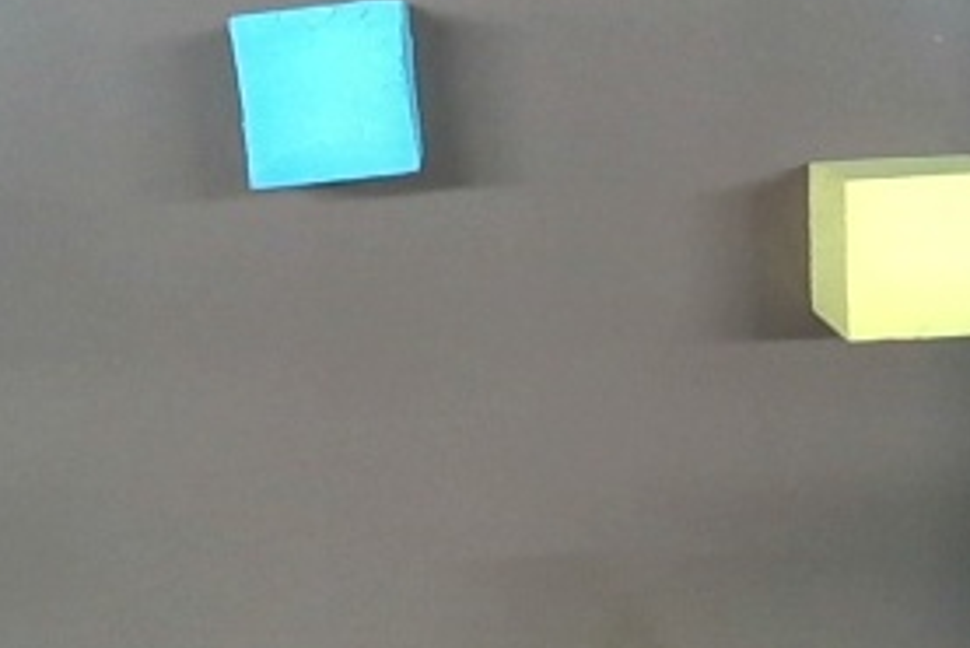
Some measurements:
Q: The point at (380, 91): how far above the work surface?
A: 6 cm
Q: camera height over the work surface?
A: 54 cm
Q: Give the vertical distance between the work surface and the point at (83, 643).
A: 0 cm
